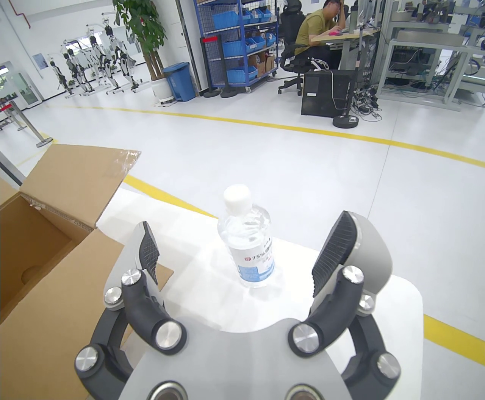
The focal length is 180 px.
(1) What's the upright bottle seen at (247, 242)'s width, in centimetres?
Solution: about 5.9 centimetres
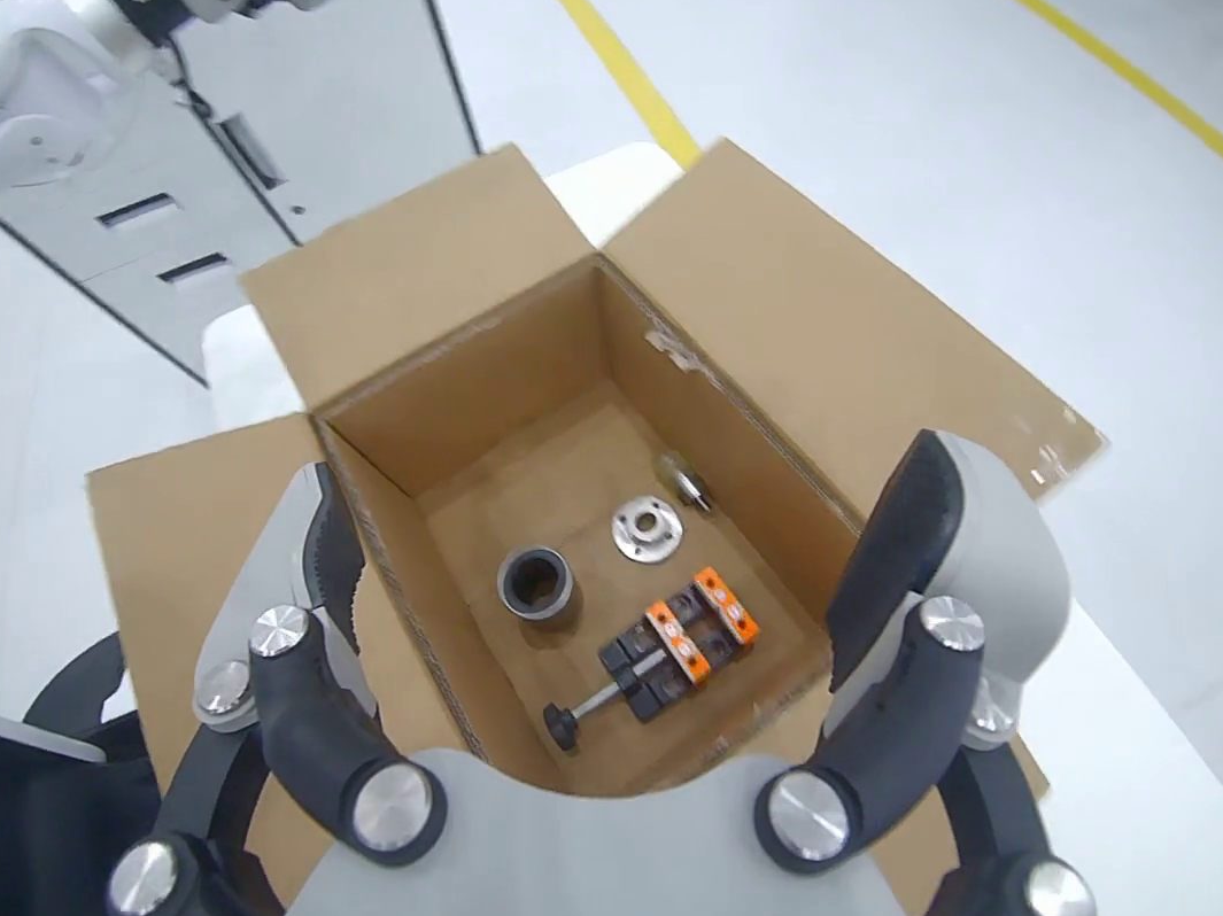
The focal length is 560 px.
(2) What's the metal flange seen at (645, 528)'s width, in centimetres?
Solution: about 5.6 centimetres
